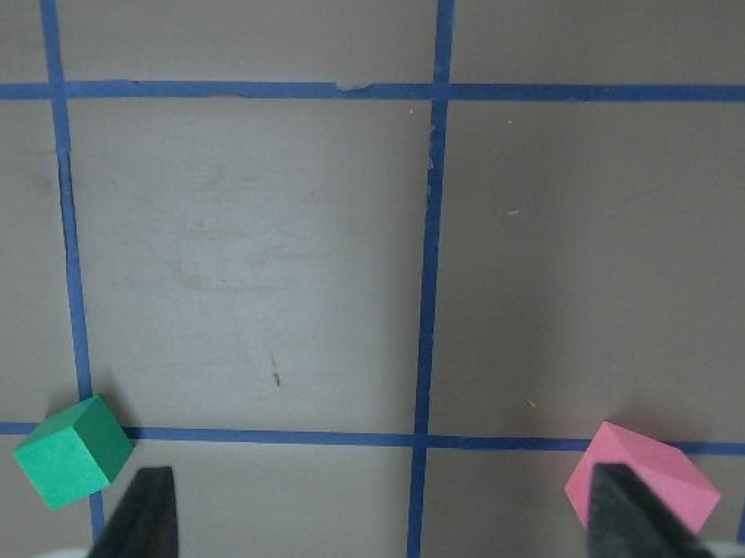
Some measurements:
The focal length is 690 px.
| fingertips to the green cube @ (x=72, y=451) (mm) | 342 |
| the pink cube @ (x=661, y=470) lateral position vs fingertips (mm; count right as positive) | 189 |
| approach-axis distance from the jaw tips to the pink cube @ (x=661, y=470) (mm) | 257 |
